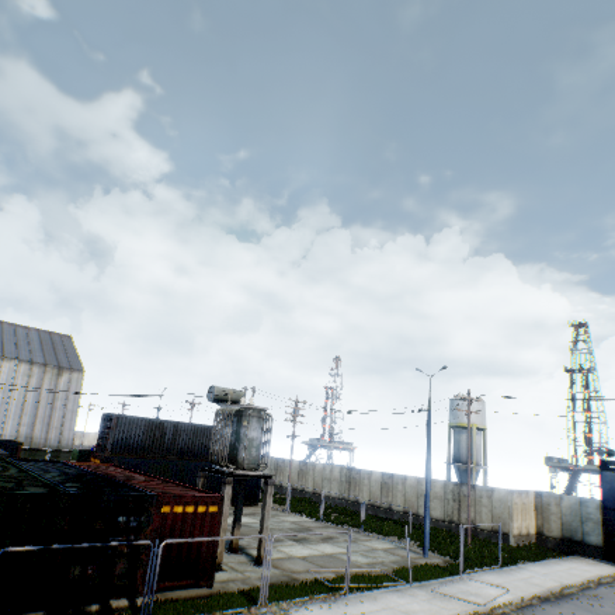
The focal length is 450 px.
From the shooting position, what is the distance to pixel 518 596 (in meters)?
17.9

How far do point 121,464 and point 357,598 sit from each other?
65.3 ft

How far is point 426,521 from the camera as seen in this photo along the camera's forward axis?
23929 millimetres

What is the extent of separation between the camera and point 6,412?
47.0 m

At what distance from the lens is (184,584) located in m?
14.8

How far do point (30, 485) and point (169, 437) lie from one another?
20691mm

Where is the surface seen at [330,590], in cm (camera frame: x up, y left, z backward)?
(-1055, -84, -1604)

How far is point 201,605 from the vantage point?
43.4 feet

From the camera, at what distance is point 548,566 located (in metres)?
24.3

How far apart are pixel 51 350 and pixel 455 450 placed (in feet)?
169

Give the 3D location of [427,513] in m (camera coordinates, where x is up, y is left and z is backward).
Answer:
(-11.35, -6.51, -24.03)

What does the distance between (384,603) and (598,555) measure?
2114 cm

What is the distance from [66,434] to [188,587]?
43010 millimetres

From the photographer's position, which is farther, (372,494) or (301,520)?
(372,494)

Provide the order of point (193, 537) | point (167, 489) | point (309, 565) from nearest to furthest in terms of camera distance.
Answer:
1. point (193, 537)
2. point (167, 489)
3. point (309, 565)

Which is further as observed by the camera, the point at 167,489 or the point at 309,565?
the point at 309,565

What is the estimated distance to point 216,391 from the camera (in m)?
21.2

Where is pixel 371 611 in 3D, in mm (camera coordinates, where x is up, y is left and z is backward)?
(-10067, -2083, -14254)

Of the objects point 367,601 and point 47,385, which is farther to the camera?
point 47,385

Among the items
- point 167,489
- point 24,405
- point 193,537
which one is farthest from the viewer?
point 24,405

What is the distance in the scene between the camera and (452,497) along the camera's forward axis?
3291 cm

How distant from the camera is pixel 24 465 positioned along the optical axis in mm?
19900

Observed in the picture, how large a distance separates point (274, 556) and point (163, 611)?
8578 millimetres
